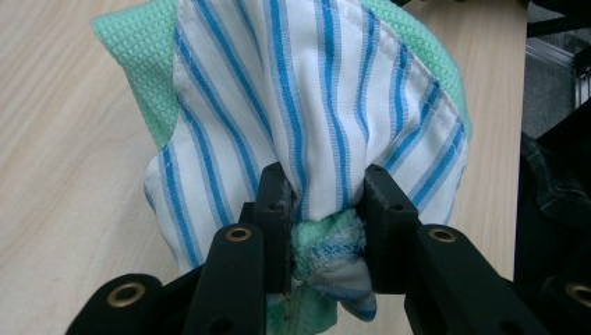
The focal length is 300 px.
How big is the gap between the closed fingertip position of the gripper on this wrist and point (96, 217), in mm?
118

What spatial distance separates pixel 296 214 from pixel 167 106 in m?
0.061

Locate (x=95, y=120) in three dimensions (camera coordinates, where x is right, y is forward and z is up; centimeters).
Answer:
(-11.0, 16.5, 2.6)

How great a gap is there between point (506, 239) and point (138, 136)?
0.233 metres

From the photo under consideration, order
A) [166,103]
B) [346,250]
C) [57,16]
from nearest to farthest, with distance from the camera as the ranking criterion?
1. [346,250]
2. [166,103]
3. [57,16]

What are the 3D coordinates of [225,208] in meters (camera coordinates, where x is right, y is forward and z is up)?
(-0.024, 0.102, -0.014)

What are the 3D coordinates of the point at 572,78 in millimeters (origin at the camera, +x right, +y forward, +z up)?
(1012, 1100, 325)

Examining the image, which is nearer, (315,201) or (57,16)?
(315,201)

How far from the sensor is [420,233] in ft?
0.238

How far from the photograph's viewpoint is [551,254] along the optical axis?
0.279 m

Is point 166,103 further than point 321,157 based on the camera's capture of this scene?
Yes

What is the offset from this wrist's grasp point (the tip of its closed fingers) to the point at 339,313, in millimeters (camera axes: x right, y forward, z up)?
(14, 49, -71)

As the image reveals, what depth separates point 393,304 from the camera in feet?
0.551

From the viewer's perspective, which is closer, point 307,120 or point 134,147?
point 307,120

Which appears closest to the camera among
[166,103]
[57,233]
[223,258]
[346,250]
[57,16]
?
[223,258]

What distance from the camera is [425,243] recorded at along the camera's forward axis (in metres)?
0.069

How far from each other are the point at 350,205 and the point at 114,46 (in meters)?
0.093

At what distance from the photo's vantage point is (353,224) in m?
0.091

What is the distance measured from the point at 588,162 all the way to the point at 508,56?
0.525 feet

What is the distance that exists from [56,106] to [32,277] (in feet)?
0.288

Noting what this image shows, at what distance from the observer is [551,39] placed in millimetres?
1134

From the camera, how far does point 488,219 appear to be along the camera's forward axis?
19.4 centimetres

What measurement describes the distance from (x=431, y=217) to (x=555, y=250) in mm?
273

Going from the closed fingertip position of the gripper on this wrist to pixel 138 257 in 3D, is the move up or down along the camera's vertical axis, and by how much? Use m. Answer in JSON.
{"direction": "down", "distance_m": 0.038}

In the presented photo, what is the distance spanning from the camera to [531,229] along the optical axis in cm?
28.5

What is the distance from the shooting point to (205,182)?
10.5 centimetres

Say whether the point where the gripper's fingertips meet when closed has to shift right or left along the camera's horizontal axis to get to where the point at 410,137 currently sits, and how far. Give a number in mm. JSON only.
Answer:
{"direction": "right", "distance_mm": 30}
